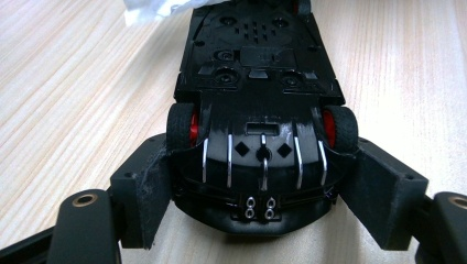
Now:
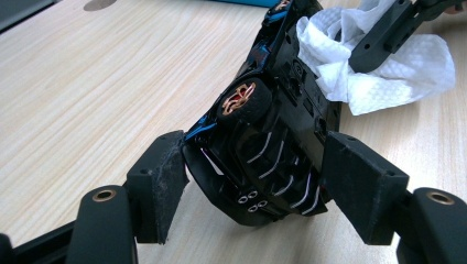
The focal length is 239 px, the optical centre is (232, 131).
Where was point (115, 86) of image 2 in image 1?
[69, 78]
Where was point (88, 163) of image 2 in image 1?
[49, 180]
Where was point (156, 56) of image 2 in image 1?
[117, 35]
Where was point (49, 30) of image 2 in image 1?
out of view
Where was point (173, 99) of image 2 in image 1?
[145, 85]
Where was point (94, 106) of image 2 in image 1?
[46, 106]
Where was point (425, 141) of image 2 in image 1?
[455, 98]
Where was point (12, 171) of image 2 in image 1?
out of view
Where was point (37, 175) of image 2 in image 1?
out of view
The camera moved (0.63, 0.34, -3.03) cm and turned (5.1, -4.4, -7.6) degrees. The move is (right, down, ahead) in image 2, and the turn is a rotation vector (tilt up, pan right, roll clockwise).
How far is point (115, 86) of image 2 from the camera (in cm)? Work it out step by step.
In image 1: (69, 78)
Lens distortion: small
Without the rotation = (69, 78) rotated by (-5.1, 4.4, 7.6) degrees = (104, 83)
Parallax in x = 104 - 115 = -11 px
Pixels from centre = 104 - 232 = -128 px
Depth = (focal length * move right - pixels from centre * move ahead) / parallax = (239 * 0.63 - (-128) * (-3.03)) / (-11) = (150.57 - 387.84) / (-11) = -237.27 / (-11) = 21.6 cm
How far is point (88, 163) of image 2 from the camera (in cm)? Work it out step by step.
In image 1: (49, 180)
Lens distortion: small
Without the rotation = (49, 180) rotated by (-5.1, 4.4, 7.6) degrees = (68, 176)
Parallax in x = 68 - 88 = -20 px
Pixels from centre = 68 - 232 = -164 px
Depth = (focal length * move right - pixels from centre * move ahead) / parallax = (239 * 0.63 - (-164) * (-3.03)) / (-20) = (150.57 - 496.92) / (-20) = -346.35 / (-20) = 17.3 cm
